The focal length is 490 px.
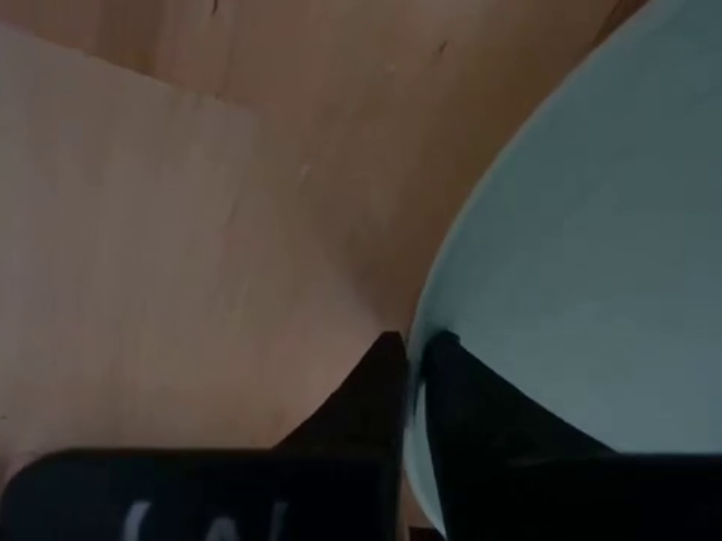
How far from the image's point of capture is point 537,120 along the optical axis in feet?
0.289

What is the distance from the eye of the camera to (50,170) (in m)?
0.083

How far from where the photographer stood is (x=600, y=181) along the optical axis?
0.097m

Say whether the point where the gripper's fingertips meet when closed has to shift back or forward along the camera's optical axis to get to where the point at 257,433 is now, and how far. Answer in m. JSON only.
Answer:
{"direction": "forward", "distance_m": 0.021}

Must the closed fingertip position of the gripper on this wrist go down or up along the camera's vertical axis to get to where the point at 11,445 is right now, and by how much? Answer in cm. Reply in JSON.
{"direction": "down", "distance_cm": 2.3}

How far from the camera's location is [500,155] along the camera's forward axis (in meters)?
0.091

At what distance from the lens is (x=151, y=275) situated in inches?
3.83

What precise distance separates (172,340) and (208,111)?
0.052 meters

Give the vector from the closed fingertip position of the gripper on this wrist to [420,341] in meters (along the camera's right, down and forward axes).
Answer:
(0.000, -0.004, 0.001)

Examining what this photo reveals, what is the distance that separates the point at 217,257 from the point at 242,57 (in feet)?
0.125

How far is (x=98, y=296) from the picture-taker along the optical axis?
99 mm

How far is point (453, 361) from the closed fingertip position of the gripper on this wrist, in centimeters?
2.2

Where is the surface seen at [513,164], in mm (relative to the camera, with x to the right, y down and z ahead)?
(29, -20, 93)

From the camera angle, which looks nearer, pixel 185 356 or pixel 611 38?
pixel 611 38

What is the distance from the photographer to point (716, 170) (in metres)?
0.098

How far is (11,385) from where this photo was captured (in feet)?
0.361

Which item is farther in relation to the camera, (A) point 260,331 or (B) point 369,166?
(A) point 260,331

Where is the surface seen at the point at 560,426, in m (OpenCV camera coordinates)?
(0.027, 0.021, 0.064)

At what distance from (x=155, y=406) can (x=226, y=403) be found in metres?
0.017

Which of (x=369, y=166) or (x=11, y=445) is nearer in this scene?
(x=369, y=166)

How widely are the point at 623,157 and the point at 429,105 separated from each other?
0.042 metres

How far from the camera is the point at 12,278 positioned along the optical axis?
0.309 feet

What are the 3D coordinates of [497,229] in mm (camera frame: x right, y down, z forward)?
(28, -9, 101)

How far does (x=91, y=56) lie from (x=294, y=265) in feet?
0.159
